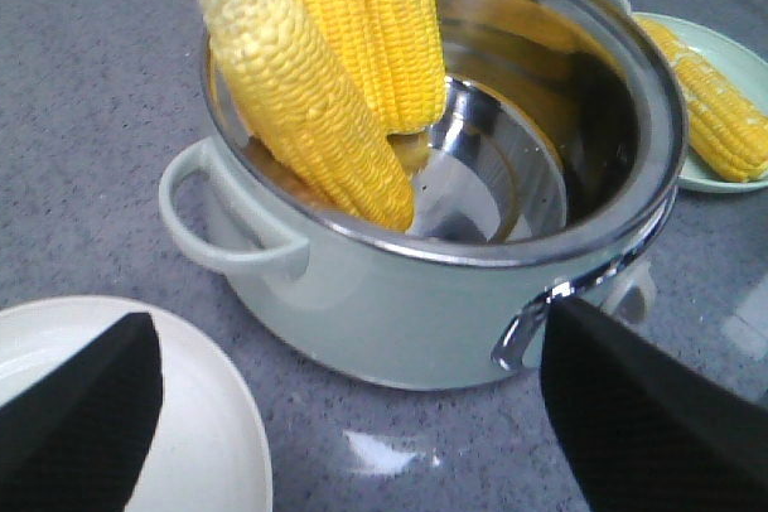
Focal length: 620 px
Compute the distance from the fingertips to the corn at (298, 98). About 13.5 cm
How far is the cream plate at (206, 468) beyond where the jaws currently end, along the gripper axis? About 13.0 cm
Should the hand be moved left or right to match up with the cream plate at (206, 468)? Left
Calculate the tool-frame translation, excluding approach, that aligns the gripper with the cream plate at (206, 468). 6.7 cm left / 16.4 cm down
